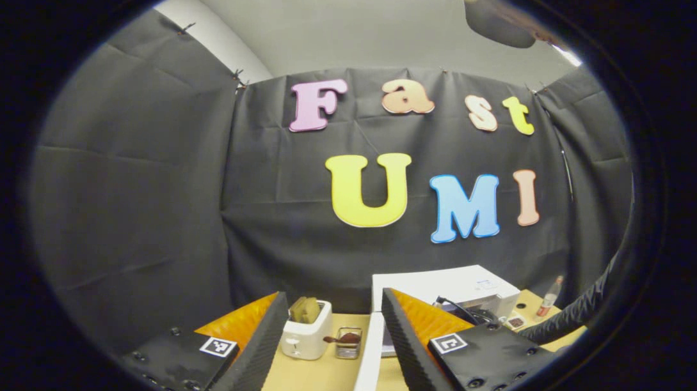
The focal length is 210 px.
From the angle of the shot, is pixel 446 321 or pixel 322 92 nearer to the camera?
pixel 446 321

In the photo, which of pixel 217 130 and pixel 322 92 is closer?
pixel 217 130

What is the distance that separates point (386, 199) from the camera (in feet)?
2.671

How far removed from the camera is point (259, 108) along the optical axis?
35.57 inches

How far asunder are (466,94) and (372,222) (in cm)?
97.4

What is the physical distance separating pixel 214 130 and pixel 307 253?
0.747m

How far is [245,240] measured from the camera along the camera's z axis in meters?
0.778

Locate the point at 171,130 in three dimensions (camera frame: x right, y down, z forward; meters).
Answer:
(-0.642, -0.287, 0.502)

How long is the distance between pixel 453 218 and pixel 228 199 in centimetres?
98.5

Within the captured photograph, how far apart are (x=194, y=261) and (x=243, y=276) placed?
0.262m

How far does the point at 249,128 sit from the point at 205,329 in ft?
3.348

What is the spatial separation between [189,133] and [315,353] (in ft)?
3.247

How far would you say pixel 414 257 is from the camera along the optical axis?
0.768 meters

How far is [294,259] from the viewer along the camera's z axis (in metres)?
0.761

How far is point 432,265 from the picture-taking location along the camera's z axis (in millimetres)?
761

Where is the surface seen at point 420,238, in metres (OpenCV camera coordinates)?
(0.294, 0.196, 0.780)

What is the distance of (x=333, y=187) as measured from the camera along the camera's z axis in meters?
0.815

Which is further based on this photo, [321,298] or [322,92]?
[322,92]

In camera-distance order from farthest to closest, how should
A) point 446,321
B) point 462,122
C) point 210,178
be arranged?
point 462,122 → point 210,178 → point 446,321

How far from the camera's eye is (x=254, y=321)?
8.8 cm

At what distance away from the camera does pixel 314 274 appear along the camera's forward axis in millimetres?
754

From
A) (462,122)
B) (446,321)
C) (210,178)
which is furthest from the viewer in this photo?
(462,122)

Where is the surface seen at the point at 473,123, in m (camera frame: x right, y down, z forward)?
(0.643, -0.417, 0.839)
